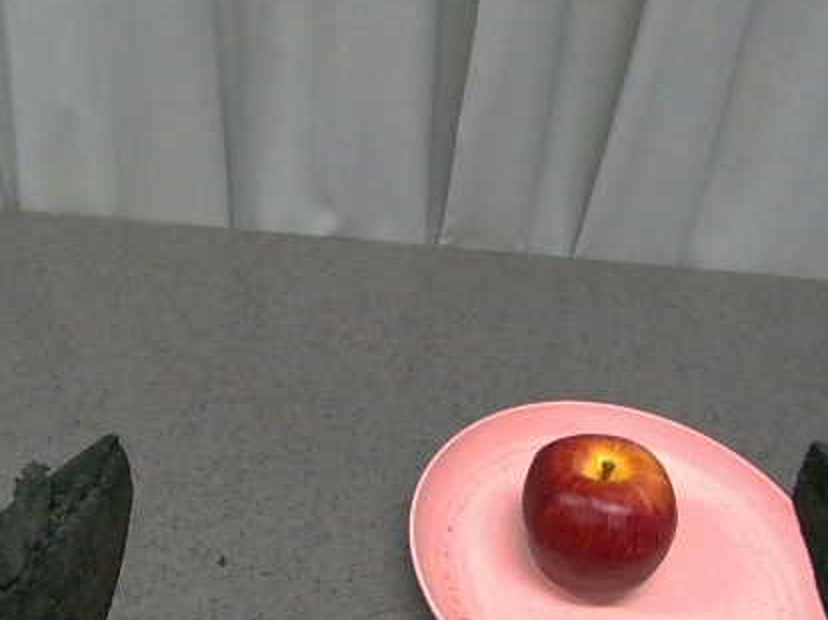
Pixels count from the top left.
<question>distance camera the apple
1) 540 mm 2) 757 mm 3) 1060 mm 4) 386 mm</question>
<answer>4)</answer>
<question>How much should the hand move up or down, in its own frame, to line up with the apple?
1) down by 203 mm 2) up by 203 mm</question>
<answer>1)</answer>
<question>Which way is the apple from the fingertips, left or right, and how far?
1) right by 95 mm 2) left by 95 mm</question>
<answer>1)</answer>
